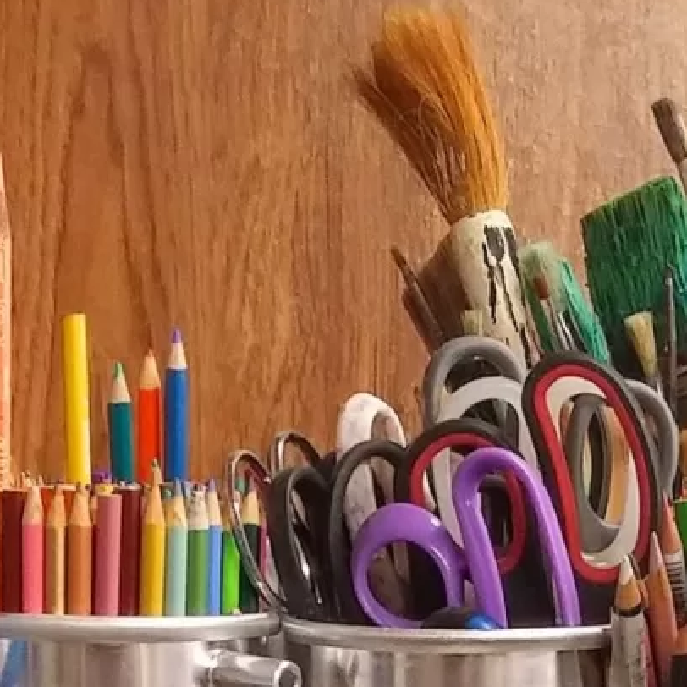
> I need to know: is the purple-handled scissors at (x=471, y=547) over 0.45 meters from the camera?
A) Yes B) No
A) Yes
> Can you tell if point (x=493, y=281) is closer to the camera than point (x=549, y=181)?
A) Yes B) No
A) Yes
> How far away does point (x=27, y=131) sit from the point where this was shot?
A) 0.53 meters B) 0.15 meters C) 0.99 meters D) 0.28 meters
C) 0.99 meters
